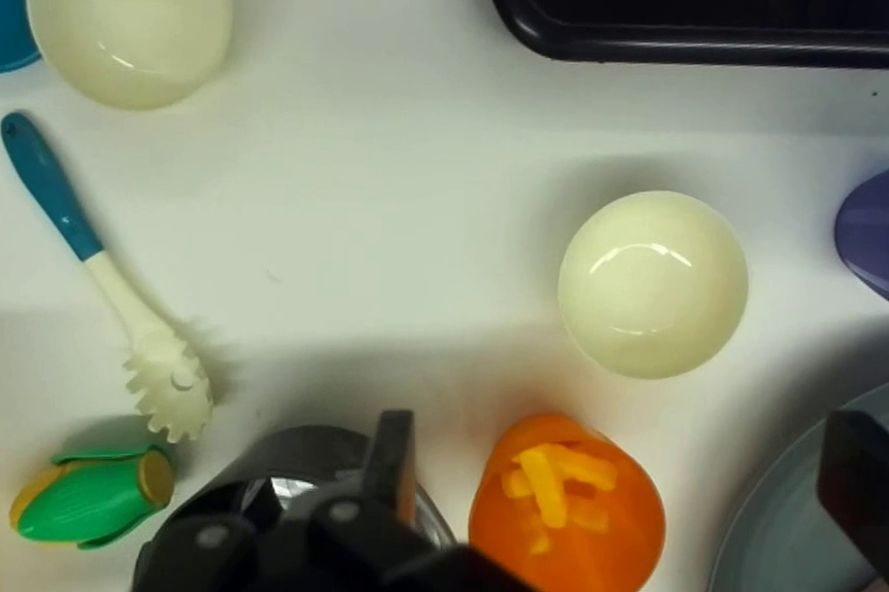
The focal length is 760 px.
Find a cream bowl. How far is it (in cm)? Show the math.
Position in the image: (653, 285)
Edges: (557, 285), (748, 285)
Size in the image = 748 − 557 = 191 px
Physical size ≈ 8.0 cm
Distance from the camera = focal length × physical size ÷ size in the image = 760 × 8.0 ÷ 191 = 31.8 cm
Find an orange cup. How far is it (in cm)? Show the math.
Position in the image: (604, 563)
Edges: (487, 458), (654, 570)
Size in the image = √((654 − 487)² + (570 − 458)²) = 201 px
Physical size ≈ 8.0 cm
Distance from the camera = focal length × physical size ÷ size in the image = 760 × 8.0 ÷ 201 = 30.2 cm
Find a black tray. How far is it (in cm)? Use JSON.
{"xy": [763, 48], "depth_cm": 30.5}
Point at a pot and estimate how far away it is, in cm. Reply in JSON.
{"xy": [300, 448], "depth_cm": 32.1}
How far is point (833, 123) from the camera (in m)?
0.340
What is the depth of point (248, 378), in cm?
36.8
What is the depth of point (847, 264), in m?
0.335
